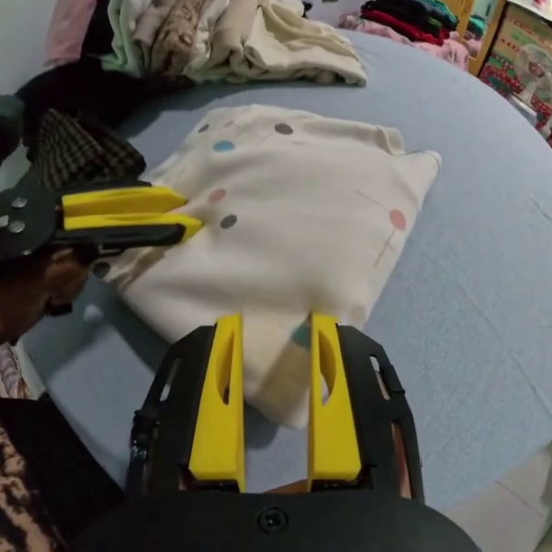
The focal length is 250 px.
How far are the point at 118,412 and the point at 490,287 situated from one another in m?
0.427

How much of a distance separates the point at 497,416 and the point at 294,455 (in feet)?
0.698

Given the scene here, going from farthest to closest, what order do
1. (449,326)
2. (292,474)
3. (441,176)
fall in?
(441,176) → (449,326) → (292,474)

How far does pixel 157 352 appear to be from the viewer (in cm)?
22.5

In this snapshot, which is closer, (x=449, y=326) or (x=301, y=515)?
(x=301, y=515)

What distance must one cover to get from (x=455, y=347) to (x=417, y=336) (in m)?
0.044

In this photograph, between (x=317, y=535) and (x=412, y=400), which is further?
(x=412, y=400)

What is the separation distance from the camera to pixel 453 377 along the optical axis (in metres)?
0.188

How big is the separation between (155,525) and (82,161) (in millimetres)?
428

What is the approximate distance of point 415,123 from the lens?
0.373 m

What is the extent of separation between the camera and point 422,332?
0.690 ft

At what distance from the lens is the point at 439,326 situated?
0.212 meters

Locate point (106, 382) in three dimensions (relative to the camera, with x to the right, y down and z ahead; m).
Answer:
(-0.186, 0.106, 0.218)

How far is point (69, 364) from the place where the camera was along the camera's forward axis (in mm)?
234

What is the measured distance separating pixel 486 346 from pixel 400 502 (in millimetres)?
249

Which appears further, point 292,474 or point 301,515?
point 292,474

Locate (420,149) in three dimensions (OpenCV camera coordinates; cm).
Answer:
(21.6, -20.5, 33.2)

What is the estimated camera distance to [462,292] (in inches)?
8.86

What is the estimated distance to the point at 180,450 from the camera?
5.6cm

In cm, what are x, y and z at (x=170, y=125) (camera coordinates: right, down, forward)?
(-19.0, -28.6, 41.1)

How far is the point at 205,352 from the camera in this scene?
0.093 meters

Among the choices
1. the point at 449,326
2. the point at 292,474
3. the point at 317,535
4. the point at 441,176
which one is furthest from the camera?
the point at 441,176
